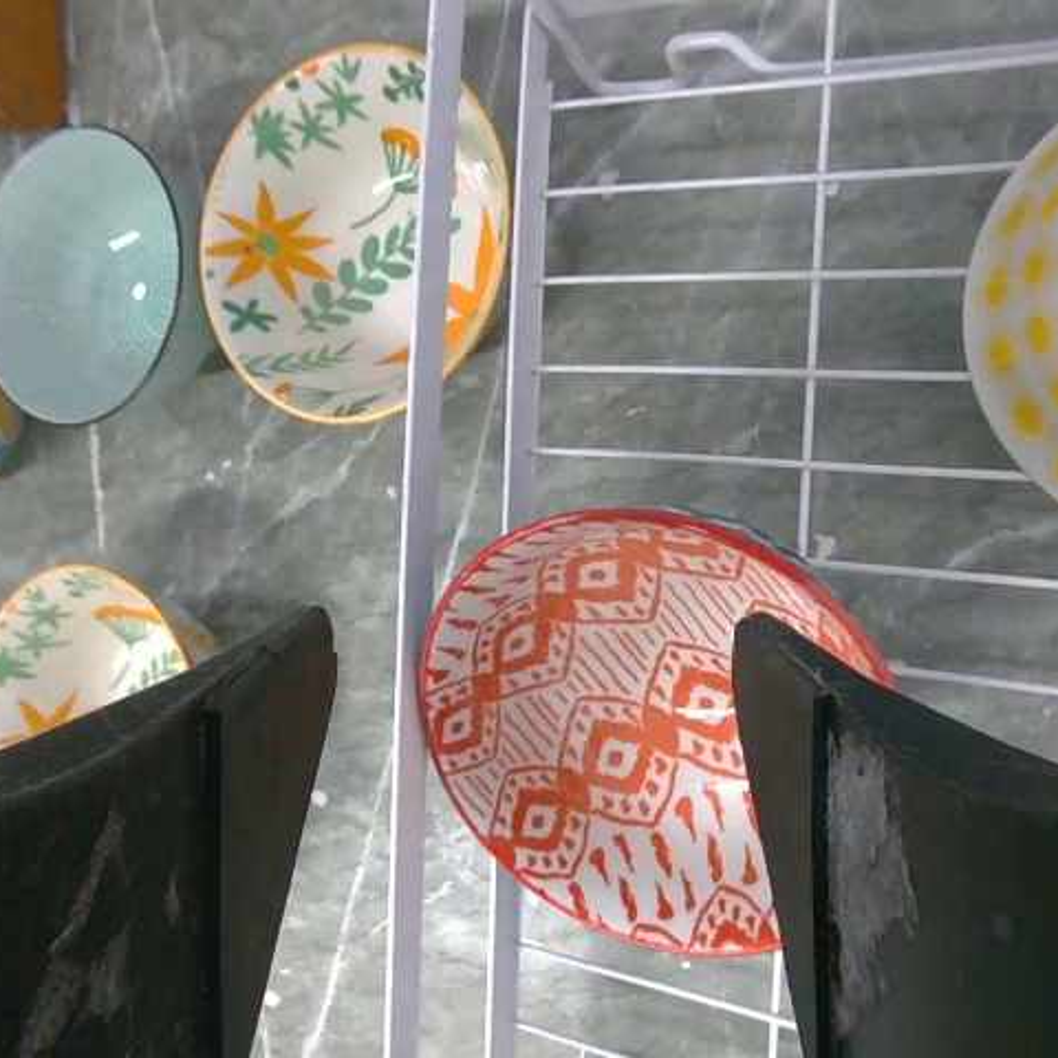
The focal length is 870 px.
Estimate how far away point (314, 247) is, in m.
0.329
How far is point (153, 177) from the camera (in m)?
0.311
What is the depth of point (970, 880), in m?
0.066
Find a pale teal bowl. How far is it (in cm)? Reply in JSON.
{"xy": [87, 285], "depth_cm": 36.1}
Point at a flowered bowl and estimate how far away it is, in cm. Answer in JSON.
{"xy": [80, 640], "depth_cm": 37.1}
